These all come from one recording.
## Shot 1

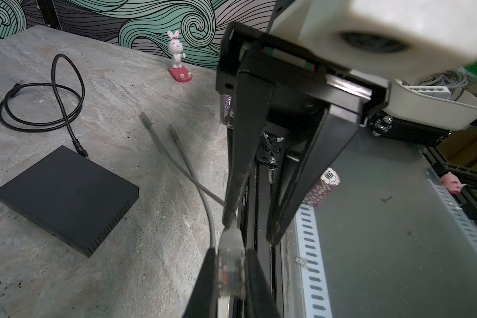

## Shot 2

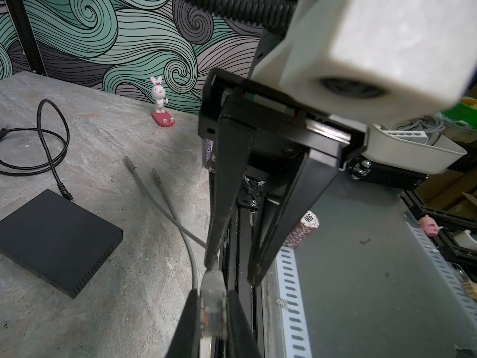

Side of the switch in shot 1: left.
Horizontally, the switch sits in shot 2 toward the left.
